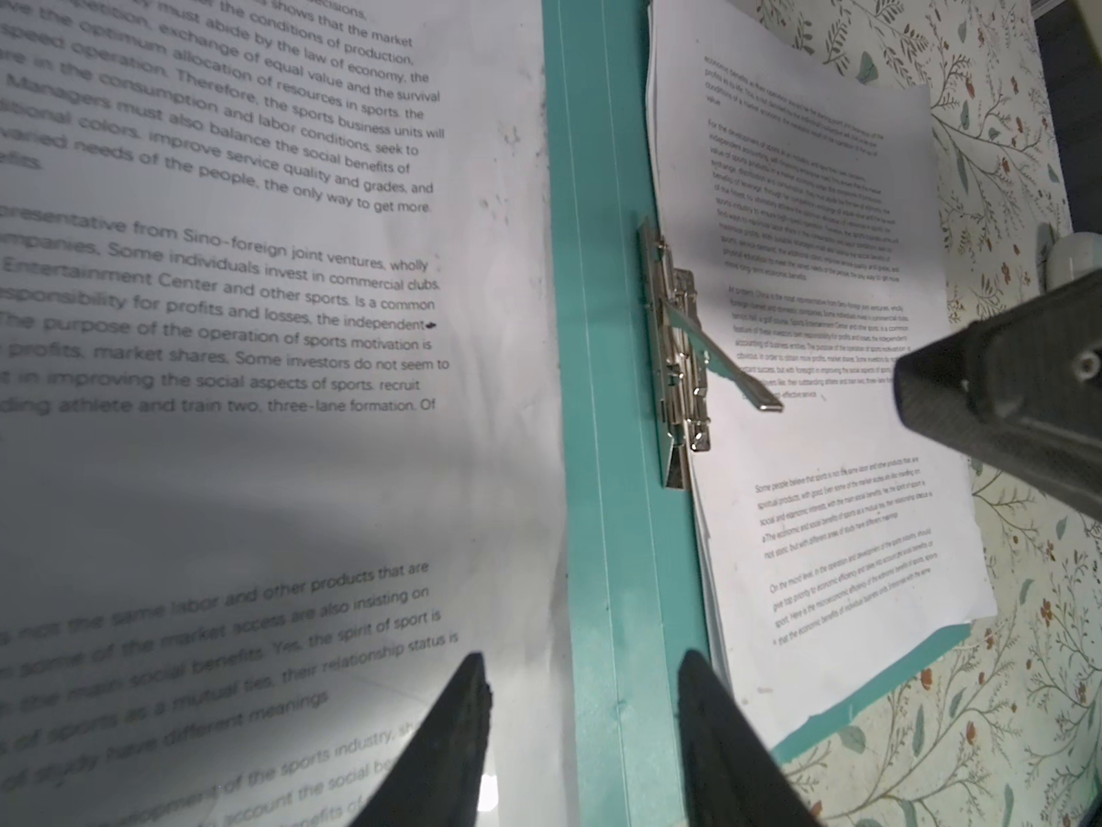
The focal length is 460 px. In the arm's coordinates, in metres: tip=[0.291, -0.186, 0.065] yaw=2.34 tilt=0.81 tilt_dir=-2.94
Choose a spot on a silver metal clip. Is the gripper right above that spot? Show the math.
Silver metal clip: at (684, 350)
Where the gripper would land: (495, 630)
Error right in the image ~ 0.071 m
Error up in the image ~ 0.087 m
Image right, in the arm's axes = (cos(yaw), sin(yaw)) = (cos(2.34), sin(2.34)) = (-0.696, 0.718)
Image up, in the arm's axes = (-sin(yaw), cos(yaw)) = (-0.718, -0.696)
Move = error right * image right + error up * image up = 0.071 * (-0.696, 0.718) + 0.087 * (-0.718, -0.696) = (-0.112, -0.010) m
Target = tip + move = (0.291, -0.186) + (-0.112, -0.010) = (0.179, -0.196) m
Distance to move = sqrt((-0.112)**2 + (-0.010)**2) = 0.112 m
Lined up (within 0.02 m)? 0.112 >= 0.02, so no
